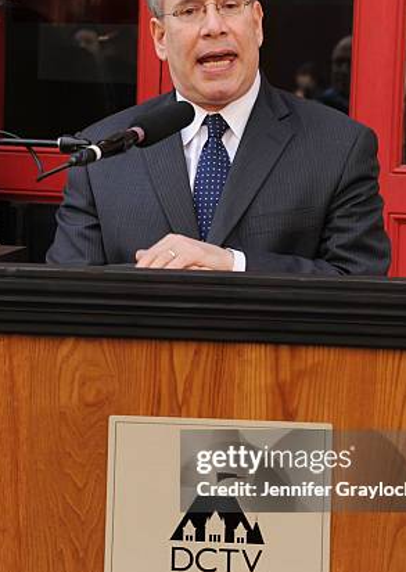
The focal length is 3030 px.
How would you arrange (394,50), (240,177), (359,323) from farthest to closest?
(394,50) → (240,177) → (359,323)

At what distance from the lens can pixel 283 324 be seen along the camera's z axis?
378 centimetres

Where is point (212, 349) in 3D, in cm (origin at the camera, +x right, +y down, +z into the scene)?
(1, 8, 382)

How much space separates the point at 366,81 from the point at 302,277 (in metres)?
3.35

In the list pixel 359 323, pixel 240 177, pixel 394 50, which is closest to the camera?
pixel 359 323

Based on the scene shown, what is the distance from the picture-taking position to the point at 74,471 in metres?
3.88

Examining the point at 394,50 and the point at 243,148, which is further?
the point at 394,50

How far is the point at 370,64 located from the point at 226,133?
1704 mm

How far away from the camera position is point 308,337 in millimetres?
3784

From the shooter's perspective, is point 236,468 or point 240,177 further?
point 240,177

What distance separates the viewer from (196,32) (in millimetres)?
5347

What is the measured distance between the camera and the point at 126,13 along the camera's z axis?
7.57 m

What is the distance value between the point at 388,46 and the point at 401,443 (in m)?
3.38

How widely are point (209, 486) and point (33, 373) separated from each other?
10.8 inches

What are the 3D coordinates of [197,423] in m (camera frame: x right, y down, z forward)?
(-0.01, 0.17, 3.81)

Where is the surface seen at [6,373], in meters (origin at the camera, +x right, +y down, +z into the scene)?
(-0.25, 0.11, 3.91)

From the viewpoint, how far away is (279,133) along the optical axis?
213 inches

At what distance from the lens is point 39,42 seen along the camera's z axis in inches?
305

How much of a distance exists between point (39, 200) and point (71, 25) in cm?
45

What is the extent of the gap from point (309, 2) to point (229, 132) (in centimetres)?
174

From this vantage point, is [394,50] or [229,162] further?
[394,50]

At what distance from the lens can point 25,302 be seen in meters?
3.85

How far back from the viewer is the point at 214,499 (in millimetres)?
3829
